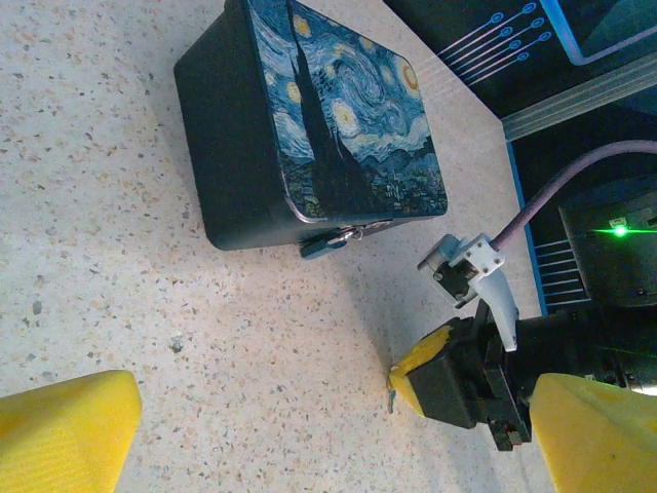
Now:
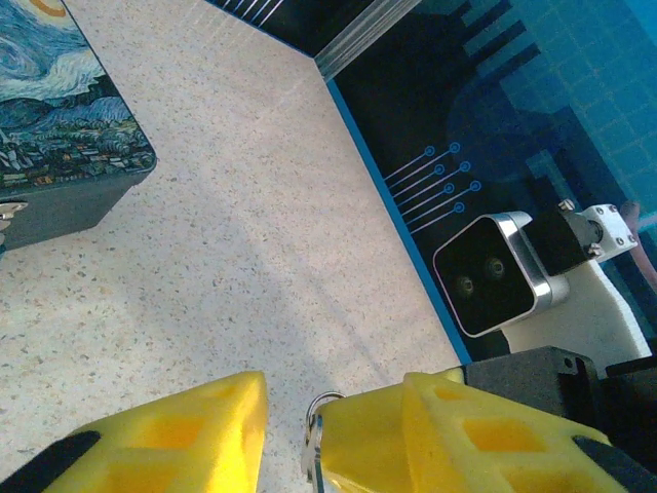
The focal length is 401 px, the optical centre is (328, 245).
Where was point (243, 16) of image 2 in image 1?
[460, 75]
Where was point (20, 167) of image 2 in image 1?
[399, 198]
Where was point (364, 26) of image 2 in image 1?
[561, 105]
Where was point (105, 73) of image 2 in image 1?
[429, 134]
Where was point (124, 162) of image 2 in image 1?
[435, 204]
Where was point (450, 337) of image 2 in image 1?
hidden
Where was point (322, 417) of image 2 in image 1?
moved
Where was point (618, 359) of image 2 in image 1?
out of view
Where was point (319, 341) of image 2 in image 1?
hidden
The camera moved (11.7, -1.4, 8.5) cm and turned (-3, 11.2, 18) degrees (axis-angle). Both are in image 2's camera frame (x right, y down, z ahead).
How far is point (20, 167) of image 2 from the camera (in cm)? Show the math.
In image 1: (399, 198)
Lens distortion: small
Without the rotation = (399, 198) rotated by (3, -11.2, -18) degrees = (300, 170)
Disparity in x = 300 - 20 = 280 px
Pixels from centre = 300 - 328 = -28 px
Depth = (focal length * move right - pixels from centre * move ahead) / disparity = (401 * 11.7 - (-28) * 8.5) / 280 = (4691.7 - (-238)) / 280 = 4929.7 / 280 = 17.6 cm
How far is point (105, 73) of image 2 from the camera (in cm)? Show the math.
In image 1: (429, 134)
Lens distortion: small
Without the rotation = (429, 134) rotated by (3, -11.2, -18) degrees = (309, 100)
Disparity in x = 309 - 105 = 204 px
Pixels from centre = 309 - 328 = -19 px
Depth = (focal length * move right - pixels from centre * move ahead) / disparity = (401 * 11.7 - (-19) * 8.5) / 204 = (4691.7 - (-161.5)) / 204 = 4853.2 / 204 = 23.8 cm
